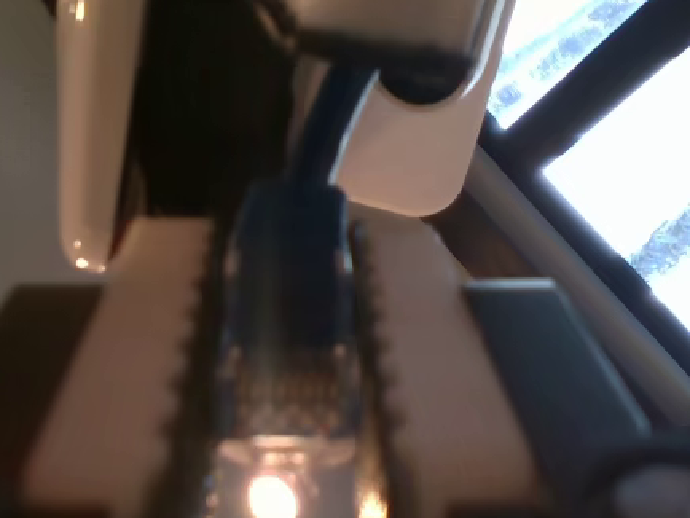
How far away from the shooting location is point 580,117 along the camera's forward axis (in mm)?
2368

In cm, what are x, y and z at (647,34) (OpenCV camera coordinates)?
(68.7, -51.1, 225.4)

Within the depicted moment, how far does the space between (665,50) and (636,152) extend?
45.5 cm

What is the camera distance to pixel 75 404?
8.0 cm

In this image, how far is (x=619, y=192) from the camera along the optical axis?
2.65 metres

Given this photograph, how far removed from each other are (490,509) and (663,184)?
9.153ft

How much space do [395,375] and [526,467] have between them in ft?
0.05

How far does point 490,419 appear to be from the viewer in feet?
0.27

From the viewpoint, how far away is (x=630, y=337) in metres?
2.41

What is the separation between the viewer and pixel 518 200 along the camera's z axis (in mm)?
2473

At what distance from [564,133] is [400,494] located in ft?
7.90

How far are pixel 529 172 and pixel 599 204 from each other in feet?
0.94

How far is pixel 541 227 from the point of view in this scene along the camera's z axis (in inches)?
97.82

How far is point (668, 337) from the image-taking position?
2.40 meters

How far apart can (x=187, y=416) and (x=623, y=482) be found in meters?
0.03

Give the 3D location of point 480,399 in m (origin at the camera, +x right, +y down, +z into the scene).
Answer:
(0.012, 0.012, 0.084)

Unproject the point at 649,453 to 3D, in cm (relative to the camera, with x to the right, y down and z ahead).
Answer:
(2.3, 1.5, 7.5)

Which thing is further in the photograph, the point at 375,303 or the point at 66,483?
the point at 375,303

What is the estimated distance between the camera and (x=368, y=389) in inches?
3.52
